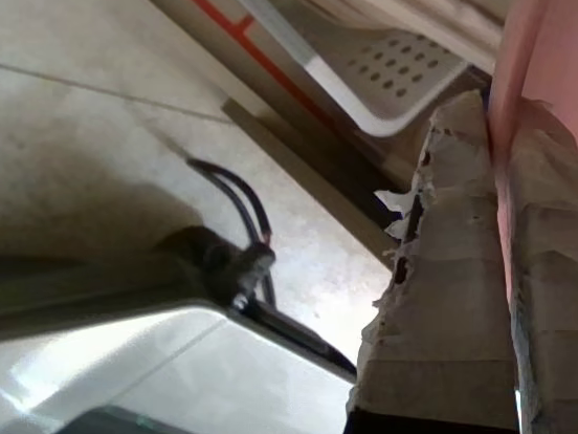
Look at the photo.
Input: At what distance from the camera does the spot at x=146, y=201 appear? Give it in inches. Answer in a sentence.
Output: The spot at x=146, y=201 sits 28.9 in from the camera.
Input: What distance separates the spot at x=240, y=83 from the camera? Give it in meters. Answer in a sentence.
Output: In camera coordinates, the spot at x=240, y=83 has a depth of 0.587 m.
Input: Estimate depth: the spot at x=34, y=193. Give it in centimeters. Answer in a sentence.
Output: The estimated depth of the spot at x=34, y=193 from the camera is 68.4 cm.
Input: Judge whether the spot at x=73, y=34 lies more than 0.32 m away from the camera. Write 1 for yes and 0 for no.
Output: 1
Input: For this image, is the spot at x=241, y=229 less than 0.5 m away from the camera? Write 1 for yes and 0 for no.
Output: 0
